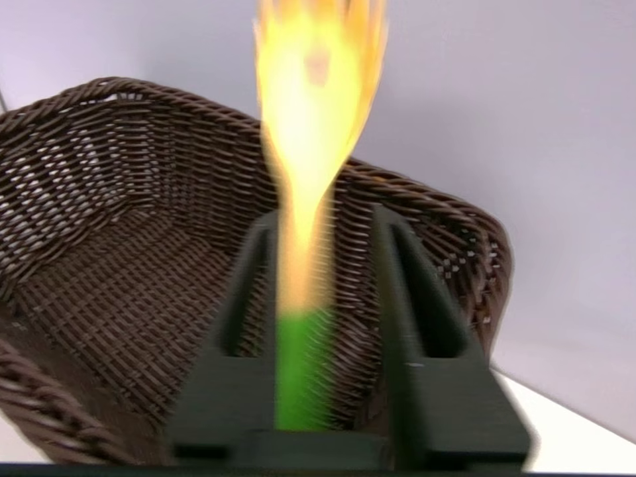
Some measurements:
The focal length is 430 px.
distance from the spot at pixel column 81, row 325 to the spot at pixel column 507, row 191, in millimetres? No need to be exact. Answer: 273
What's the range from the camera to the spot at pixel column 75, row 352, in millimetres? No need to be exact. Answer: 261
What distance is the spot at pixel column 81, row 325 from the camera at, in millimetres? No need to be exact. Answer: 276
